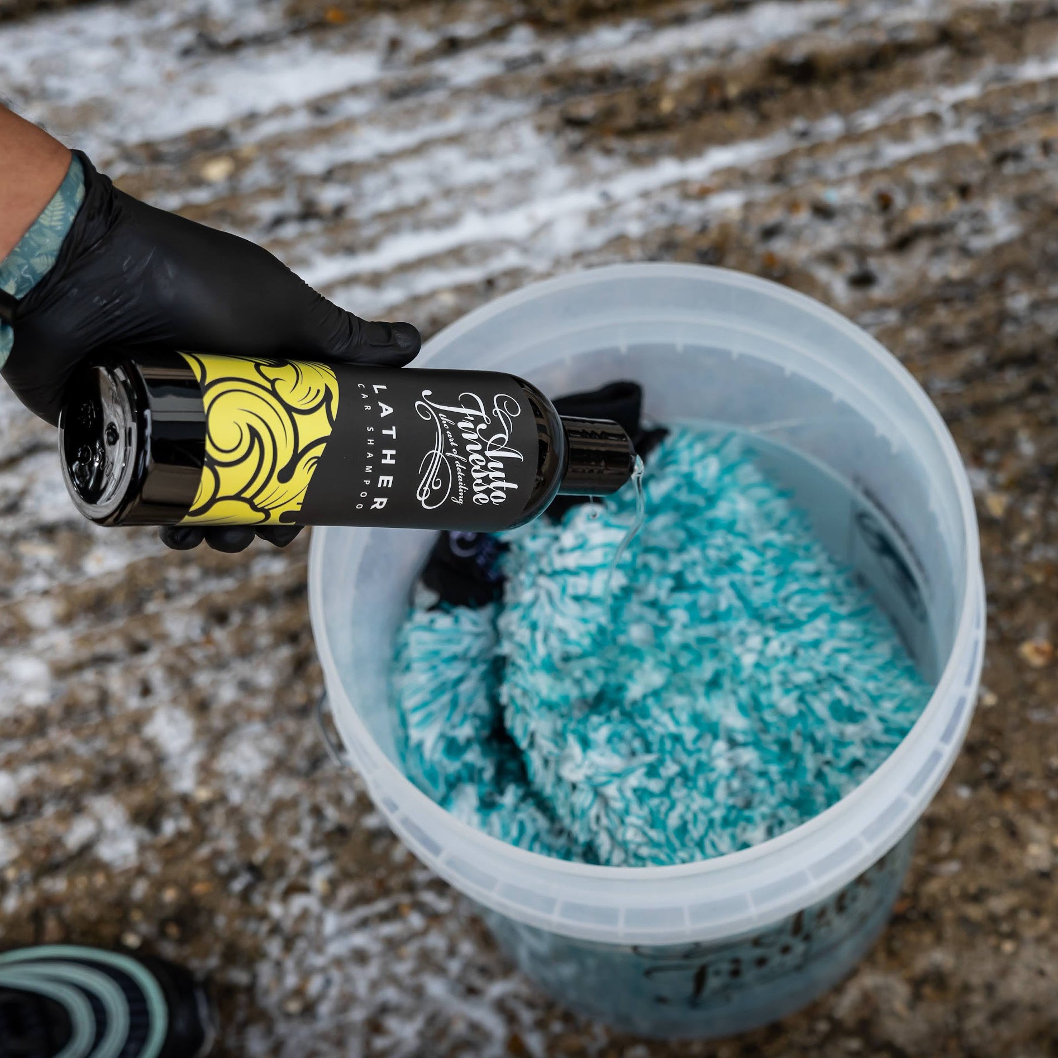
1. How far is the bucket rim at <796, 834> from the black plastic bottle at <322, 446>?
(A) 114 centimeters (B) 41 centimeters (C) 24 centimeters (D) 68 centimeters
(C)
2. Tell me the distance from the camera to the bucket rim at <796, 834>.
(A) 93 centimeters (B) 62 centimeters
(B)
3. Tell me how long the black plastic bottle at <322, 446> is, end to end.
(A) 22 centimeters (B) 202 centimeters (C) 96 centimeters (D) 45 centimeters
(A)
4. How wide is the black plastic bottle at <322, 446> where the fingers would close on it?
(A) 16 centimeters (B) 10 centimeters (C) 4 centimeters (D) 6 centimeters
(D)
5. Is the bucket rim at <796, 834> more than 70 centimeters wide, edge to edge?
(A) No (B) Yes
(A)
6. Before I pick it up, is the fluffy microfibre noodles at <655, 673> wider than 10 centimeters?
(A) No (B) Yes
(B)
